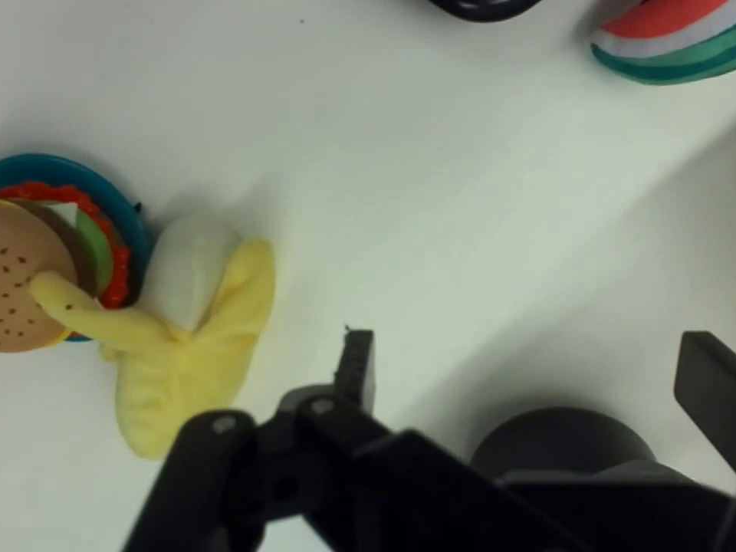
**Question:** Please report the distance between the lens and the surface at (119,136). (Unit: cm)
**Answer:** 29.1 cm

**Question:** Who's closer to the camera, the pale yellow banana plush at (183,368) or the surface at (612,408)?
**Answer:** the pale yellow banana plush at (183,368)

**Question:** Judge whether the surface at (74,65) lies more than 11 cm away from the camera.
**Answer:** yes

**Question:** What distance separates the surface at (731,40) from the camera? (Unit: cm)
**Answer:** 21.2 cm

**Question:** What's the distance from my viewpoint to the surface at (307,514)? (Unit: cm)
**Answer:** 11.8 cm

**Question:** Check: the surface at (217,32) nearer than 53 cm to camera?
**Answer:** yes

